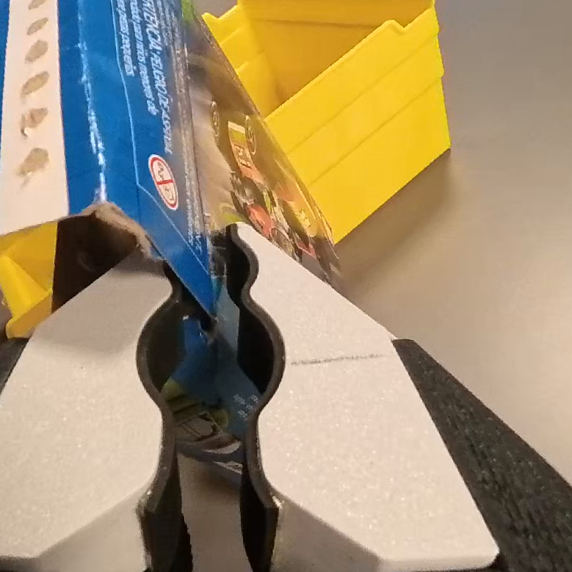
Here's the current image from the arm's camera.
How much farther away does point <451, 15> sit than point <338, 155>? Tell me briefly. 182 mm behind.
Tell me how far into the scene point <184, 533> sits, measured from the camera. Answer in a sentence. It's about 263 mm away.
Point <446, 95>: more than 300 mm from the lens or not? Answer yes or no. Yes
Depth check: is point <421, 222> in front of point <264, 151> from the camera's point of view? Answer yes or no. No
